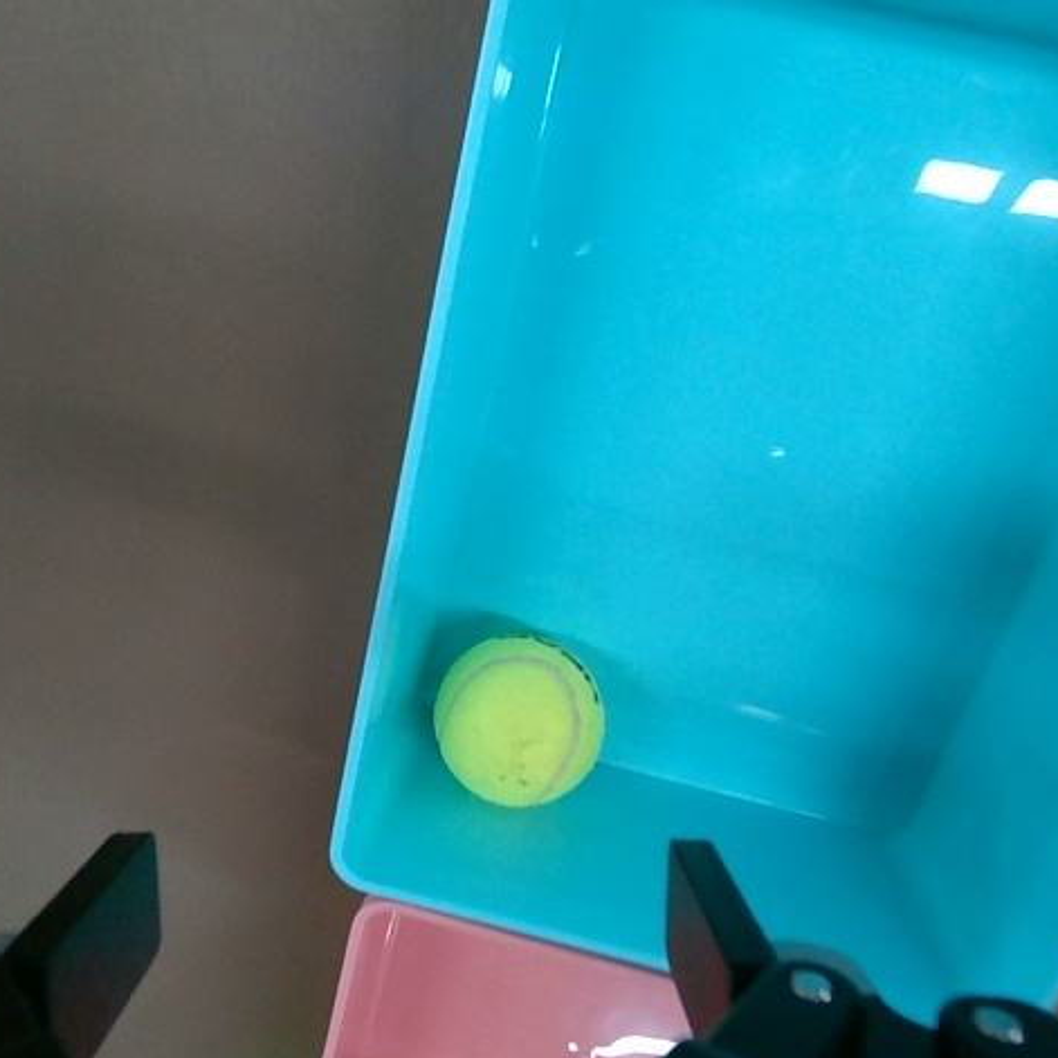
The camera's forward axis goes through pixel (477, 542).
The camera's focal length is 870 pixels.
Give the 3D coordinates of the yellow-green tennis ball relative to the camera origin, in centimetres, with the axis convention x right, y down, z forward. 1.5, 6.2, 30.9
